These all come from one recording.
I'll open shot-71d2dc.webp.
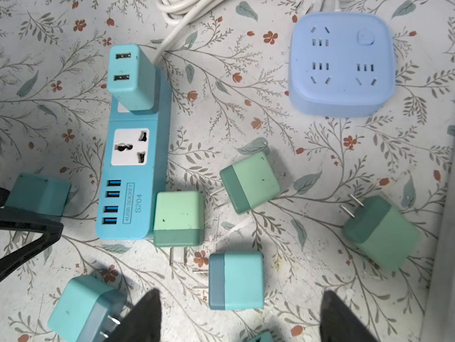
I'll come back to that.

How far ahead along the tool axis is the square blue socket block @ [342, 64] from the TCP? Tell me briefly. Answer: About 188 mm, forward only.
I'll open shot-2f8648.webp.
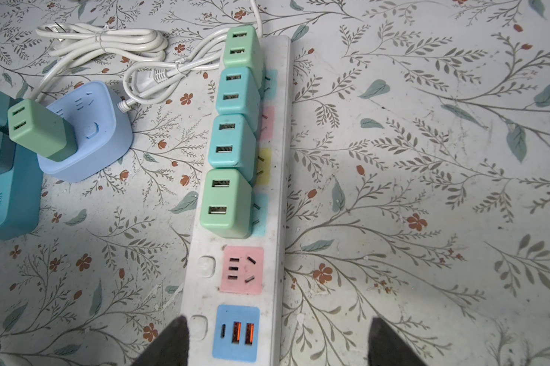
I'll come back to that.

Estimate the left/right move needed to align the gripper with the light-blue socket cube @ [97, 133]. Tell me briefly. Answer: 193 mm left, more or less.
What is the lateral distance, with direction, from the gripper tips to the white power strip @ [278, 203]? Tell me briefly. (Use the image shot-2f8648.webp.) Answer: Maybe 2 mm right.
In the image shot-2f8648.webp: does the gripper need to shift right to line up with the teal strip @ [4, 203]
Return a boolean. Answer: False
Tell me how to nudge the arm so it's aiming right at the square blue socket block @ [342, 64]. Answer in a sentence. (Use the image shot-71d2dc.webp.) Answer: Adjust 101 mm right and 63 mm up.
